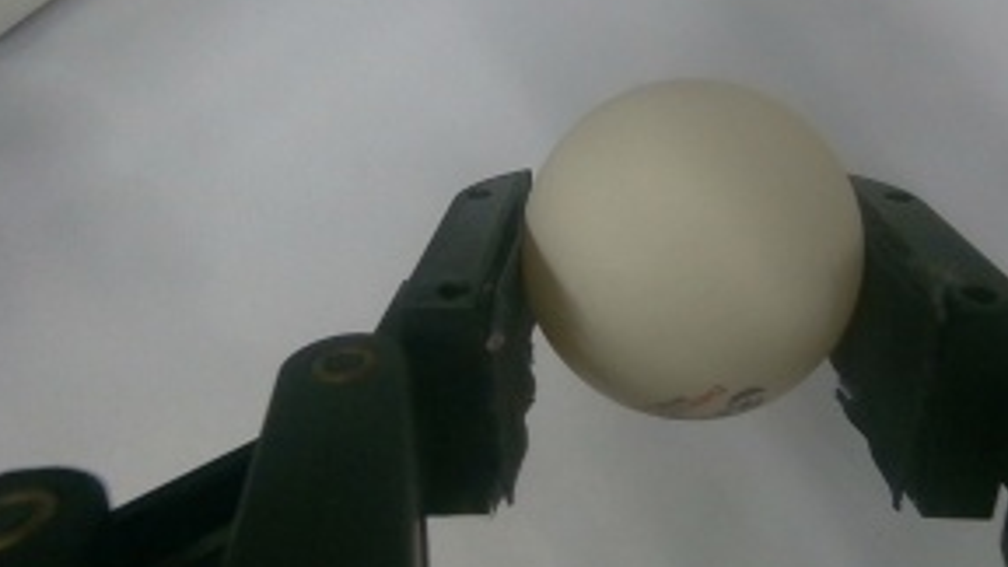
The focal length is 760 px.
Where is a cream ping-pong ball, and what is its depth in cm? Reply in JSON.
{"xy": [694, 250], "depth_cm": 7.8}
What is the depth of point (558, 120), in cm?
20.1
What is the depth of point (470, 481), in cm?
7.6
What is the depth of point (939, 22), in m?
0.200
